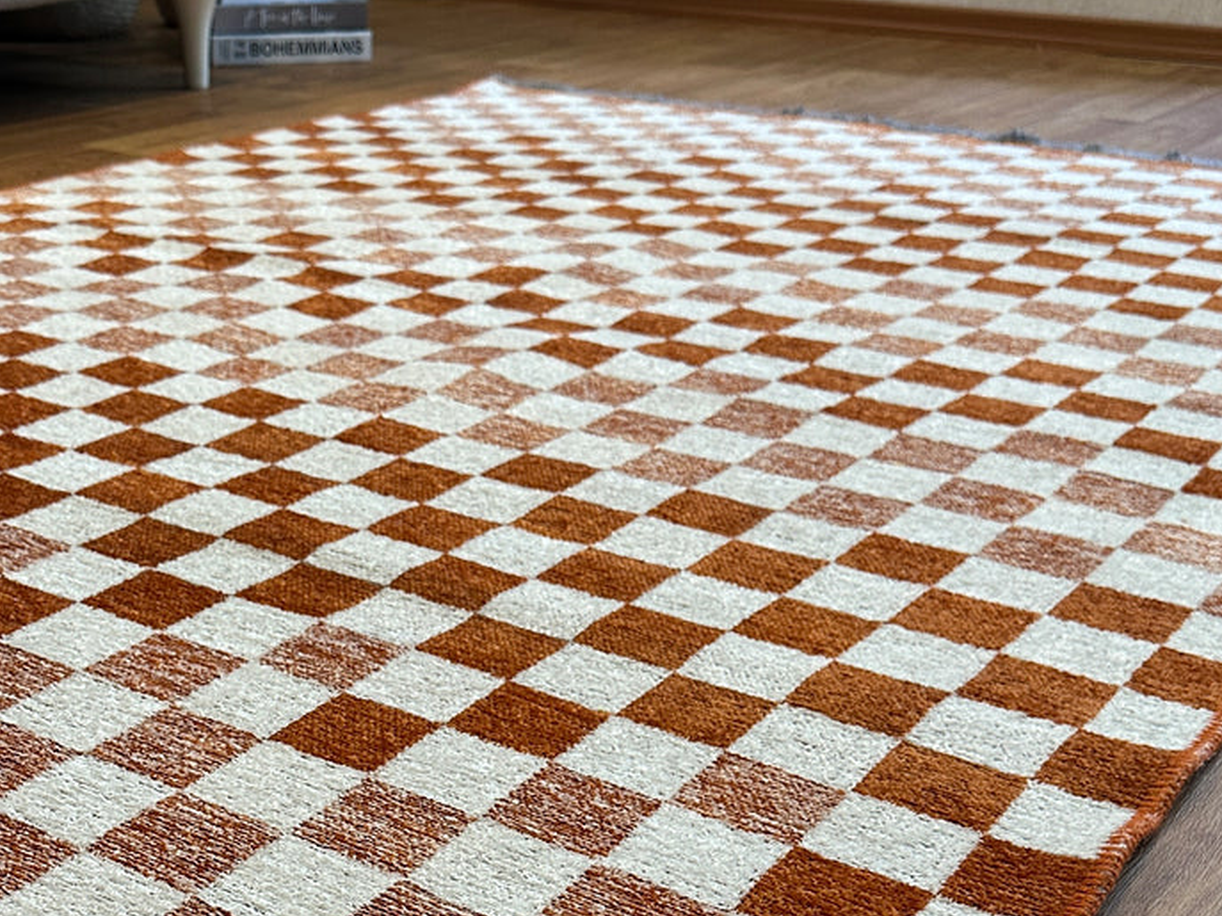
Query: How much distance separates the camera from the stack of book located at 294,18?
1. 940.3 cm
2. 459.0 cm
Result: 2. 459.0 cm
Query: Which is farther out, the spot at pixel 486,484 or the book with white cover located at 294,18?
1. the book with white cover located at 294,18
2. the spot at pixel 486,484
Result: 1. the book with white cover located at 294,18
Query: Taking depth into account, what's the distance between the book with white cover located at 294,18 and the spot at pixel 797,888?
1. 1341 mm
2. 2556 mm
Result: 2. 2556 mm
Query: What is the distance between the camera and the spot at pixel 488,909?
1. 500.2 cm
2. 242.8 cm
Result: 2. 242.8 cm
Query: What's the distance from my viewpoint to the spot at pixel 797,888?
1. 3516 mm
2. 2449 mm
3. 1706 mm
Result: 2. 2449 mm
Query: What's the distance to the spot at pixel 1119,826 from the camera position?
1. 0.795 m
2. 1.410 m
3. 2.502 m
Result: 3. 2.502 m
